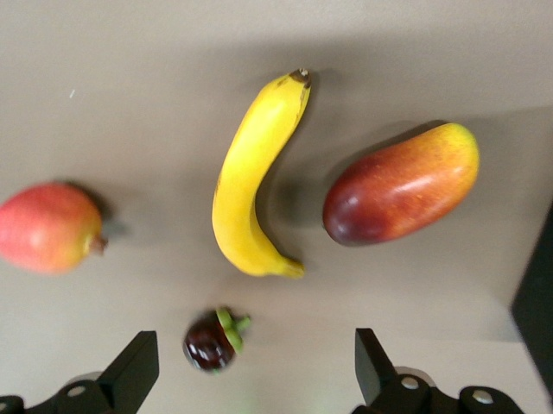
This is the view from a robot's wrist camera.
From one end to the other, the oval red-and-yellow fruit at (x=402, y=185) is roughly 114 millimetres.
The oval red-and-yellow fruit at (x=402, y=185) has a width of 63 millimetres.
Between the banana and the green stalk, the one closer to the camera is the banana.
